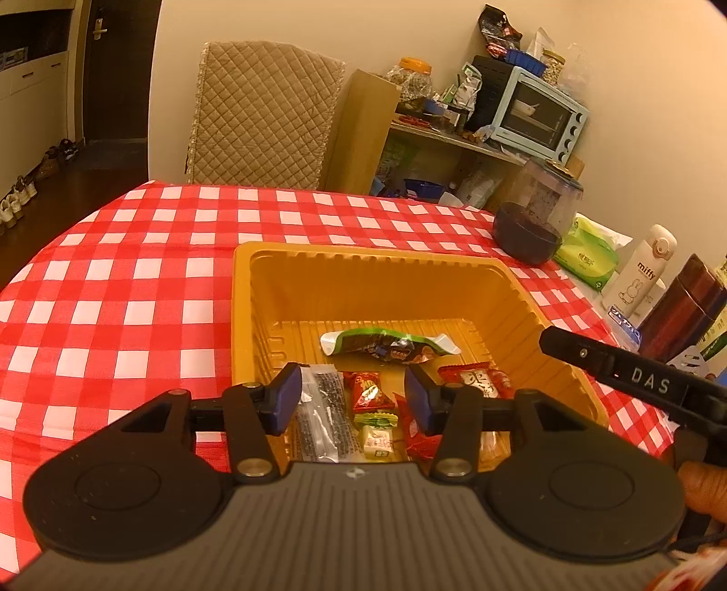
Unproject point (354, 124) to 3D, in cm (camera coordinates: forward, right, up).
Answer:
(108.1, 0.1, 56.5)

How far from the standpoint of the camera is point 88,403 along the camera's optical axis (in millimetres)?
181

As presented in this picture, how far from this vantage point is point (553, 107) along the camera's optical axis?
102.9cm

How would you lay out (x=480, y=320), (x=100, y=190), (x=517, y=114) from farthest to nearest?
(x=100, y=190)
(x=517, y=114)
(x=480, y=320)

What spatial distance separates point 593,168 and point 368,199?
1.165 metres

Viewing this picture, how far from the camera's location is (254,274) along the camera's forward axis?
0.858 feet

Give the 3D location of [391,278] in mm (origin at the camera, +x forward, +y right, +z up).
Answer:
(314, 35, 8)

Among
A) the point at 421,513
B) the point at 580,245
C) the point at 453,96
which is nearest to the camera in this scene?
the point at 421,513

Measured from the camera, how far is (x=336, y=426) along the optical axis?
0.691 ft

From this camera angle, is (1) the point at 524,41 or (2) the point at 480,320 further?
(1) the point at 524,41

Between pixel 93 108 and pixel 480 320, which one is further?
pixel 93 108

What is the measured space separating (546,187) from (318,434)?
0.479m

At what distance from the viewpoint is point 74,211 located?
1.460 meters

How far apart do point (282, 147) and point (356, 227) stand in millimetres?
677

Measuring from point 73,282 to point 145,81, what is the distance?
2741 millimetres

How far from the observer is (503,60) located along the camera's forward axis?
0.980 m

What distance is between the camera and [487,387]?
0.844ft

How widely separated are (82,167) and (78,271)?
2.506 meters

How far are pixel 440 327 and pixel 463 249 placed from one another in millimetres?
187

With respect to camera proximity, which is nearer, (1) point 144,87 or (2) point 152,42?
(2) point 152,42

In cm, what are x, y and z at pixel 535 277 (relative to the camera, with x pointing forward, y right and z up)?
(49.7, 29.5, 1.7)

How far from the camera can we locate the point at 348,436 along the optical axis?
0.209 metres

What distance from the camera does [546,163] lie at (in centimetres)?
46.5
